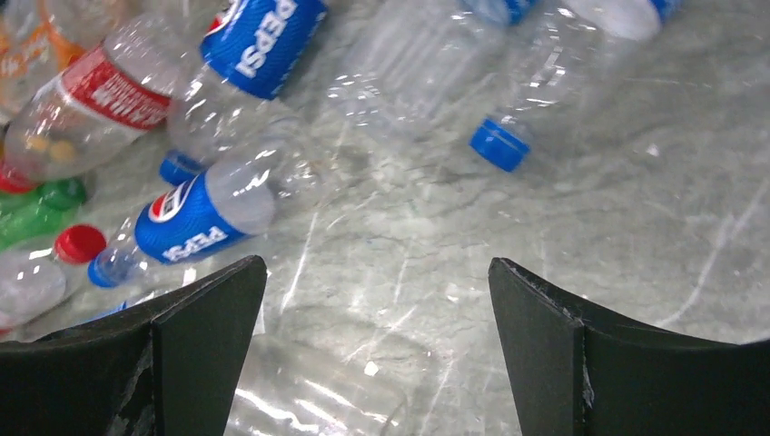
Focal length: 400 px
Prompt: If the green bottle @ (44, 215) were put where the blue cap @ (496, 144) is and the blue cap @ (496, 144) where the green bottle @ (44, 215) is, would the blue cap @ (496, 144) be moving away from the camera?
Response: Yes

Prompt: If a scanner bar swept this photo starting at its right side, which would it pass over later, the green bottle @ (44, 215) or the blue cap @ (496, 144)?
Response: The green bottle

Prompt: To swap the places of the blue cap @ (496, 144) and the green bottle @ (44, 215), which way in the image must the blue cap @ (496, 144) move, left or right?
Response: Left

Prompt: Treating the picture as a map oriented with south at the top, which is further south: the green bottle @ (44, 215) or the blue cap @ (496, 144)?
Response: The blue cap

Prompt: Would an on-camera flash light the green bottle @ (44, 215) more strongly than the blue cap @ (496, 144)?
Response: No

